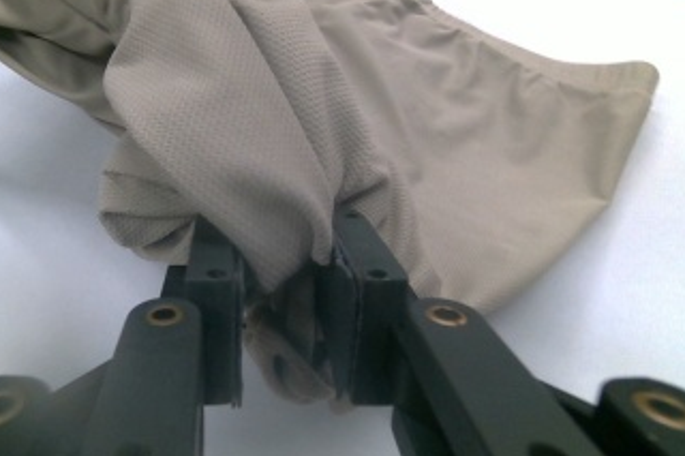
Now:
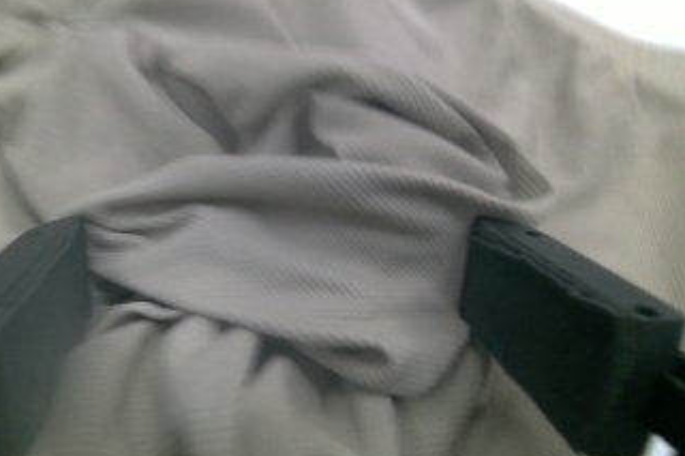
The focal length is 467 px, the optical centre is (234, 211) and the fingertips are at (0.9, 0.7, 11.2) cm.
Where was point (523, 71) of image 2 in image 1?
[484, 83]
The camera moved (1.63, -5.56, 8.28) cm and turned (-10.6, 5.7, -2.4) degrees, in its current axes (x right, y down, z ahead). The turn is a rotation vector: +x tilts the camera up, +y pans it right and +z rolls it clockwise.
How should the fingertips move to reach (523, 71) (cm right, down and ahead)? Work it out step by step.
Same point in image 1: (484, 83)
Lens distortion: small
Without the rotation = (484, 83) rotated by (10.6, -5.7, 2.4) degrees = (448, 3)
Shift in x = 448 - 523 = -75 px
Pixels from centre = 448 - 234 = 214 px
Depth = (focal length * move right - pixels from centre * move ahead) / shift = (467 * 1.63 - 214 * 8.28) / (-75) = (761.21 - 1771.92) / (-75) = -1010.71 / (-75) = 13.5 cm
Right of the camera = (x - centre x) * depth / focal length = (523 - 234) * 13.5 / 467 = 8.4 cm
Down from the camera = (y - centre y) * depth / focal length = (71 - 211) * 13.5 / 467 = -4.0 cm
From the fingertips = (right, down, depth) - fingertips = (8.4, -4.0, 13.5) - (0.9, 0.7, 11.2) = (7.5, -4.7, 2.3) cm
Between the fingers? no
